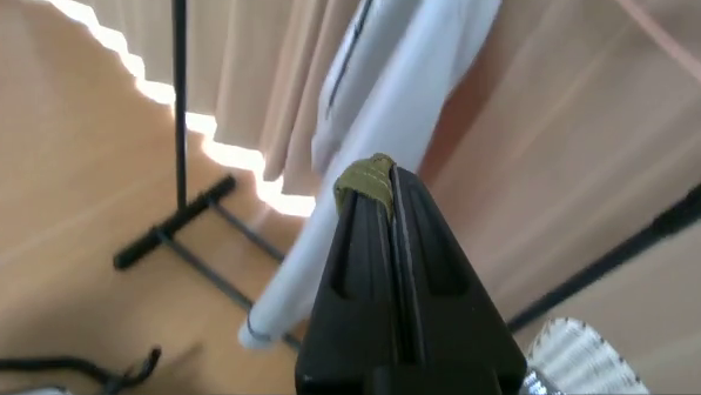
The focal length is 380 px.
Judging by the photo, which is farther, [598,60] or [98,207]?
[98,207]

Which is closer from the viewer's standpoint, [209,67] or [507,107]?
[507,107]

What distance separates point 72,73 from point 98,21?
0.17 m

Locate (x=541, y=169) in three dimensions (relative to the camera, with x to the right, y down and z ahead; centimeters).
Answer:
(36.6, -5.3, 71.6)

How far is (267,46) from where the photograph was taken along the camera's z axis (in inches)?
31.49

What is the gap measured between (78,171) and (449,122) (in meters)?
0.88

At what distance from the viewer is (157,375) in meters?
0.73

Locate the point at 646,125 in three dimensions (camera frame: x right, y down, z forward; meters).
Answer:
(0.467, -0.114, 0.582)

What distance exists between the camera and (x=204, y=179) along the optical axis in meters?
1.01

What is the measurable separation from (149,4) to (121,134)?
343mm

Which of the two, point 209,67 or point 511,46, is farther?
point 209,67

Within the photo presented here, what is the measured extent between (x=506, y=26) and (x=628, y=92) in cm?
21.2

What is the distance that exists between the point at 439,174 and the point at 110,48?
1023mm

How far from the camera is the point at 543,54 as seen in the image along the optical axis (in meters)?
0.59

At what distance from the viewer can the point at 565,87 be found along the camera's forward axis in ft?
2.00

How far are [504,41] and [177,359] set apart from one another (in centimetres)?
83.8

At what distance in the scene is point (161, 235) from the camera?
2.872 feet

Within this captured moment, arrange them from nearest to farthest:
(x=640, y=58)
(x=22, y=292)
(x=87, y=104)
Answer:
(x=640, y=58)
(x=22, y=292)
(x=87, y=104)

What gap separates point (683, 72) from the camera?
52.0 centimetres

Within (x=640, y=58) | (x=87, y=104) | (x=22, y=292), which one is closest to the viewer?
(x=640, y=58)

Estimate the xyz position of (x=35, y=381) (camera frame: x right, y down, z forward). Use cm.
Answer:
(-54.5, 31.9, 66.2)

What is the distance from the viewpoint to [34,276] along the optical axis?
2.523ft

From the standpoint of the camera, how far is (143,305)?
79.5 centimetres
